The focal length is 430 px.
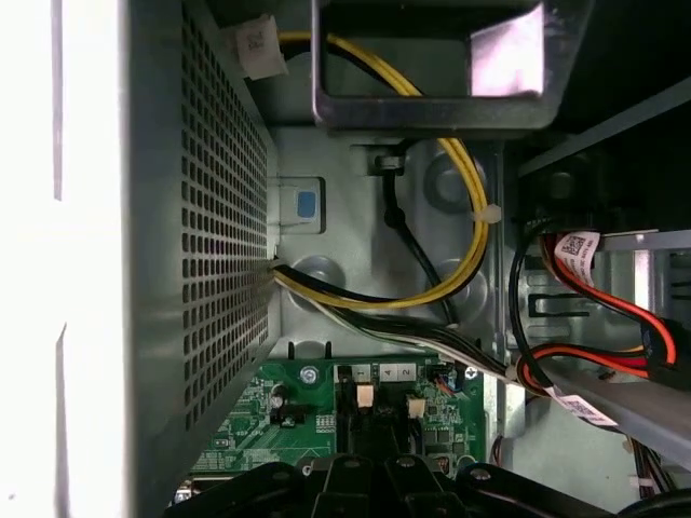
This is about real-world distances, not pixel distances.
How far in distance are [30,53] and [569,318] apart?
214 mm

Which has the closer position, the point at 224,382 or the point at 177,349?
the point at 177,349

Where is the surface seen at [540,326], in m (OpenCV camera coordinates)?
(0.092, 0.029, 0.199)

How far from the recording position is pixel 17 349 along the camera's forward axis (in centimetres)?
4.8

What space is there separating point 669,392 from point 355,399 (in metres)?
0.108

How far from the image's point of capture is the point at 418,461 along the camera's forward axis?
110mm

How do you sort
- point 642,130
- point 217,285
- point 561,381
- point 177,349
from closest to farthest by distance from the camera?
1. point 177,349
2. point 217,285
3. point 642,130
4. point 561,381

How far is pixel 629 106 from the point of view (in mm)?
171

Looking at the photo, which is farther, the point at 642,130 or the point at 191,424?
the point at 642,130

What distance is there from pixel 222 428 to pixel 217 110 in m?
0.148

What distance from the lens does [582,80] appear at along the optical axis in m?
0.147

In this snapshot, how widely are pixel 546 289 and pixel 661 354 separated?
8.1 cm

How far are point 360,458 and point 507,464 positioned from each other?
0.432 feet

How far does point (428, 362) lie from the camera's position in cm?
19.3

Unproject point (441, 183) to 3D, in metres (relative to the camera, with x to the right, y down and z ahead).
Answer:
(0.046, -0.039, 0.204)

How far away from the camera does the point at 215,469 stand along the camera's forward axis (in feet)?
0.622

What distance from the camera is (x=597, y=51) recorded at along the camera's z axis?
12.7 cm

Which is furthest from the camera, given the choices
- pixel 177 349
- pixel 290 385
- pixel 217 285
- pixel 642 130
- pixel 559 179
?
pixel 290 385

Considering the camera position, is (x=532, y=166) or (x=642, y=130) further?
(x=532, y=166)

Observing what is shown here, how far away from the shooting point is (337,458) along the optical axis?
11.1 cm

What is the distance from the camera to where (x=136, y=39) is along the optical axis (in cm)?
5.2

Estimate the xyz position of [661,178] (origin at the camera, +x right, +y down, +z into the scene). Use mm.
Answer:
(85, -23, 113)

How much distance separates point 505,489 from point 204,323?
7.6cm
